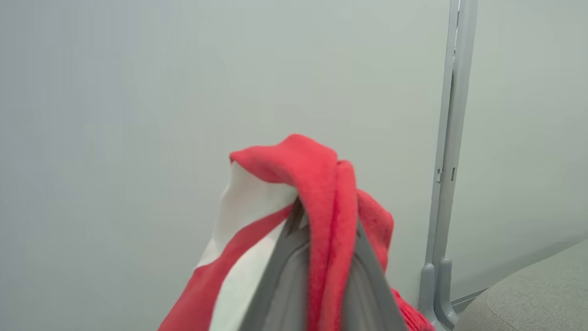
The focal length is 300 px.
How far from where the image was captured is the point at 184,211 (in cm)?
49.9

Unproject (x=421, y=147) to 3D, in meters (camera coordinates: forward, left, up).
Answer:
(0.676, -0.303, 0.044)

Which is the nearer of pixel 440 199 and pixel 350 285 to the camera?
pixel 350 285

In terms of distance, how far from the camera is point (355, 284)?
67mm

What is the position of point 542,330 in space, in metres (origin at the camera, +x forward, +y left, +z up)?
(0.387, -0.370, -0.246)

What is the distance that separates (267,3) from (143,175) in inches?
13.15

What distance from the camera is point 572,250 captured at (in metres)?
0.60

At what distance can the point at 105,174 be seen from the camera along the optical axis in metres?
0.45

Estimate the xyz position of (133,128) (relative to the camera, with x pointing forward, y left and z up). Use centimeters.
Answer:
(44.5, 23.6, 5.5)

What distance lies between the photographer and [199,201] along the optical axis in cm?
50.5

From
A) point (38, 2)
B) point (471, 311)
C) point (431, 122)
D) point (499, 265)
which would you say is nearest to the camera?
point (38, 2)

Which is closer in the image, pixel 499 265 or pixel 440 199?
pixel 440 199

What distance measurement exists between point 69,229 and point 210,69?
0.32 meters

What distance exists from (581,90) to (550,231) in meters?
0.50

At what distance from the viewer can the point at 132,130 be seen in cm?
44.6

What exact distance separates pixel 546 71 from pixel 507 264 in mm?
622

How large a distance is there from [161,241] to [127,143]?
168 mm

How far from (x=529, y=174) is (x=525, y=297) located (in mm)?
570

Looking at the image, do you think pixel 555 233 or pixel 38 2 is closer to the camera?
pixel 38 2

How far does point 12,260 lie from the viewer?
0.42m

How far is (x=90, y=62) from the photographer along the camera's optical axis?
407 millimetres

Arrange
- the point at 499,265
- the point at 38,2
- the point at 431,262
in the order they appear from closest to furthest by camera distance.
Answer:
1. the point at 38,2
2. the point at 431,262
3. the point at 499,265

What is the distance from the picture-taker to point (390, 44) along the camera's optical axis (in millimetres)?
584
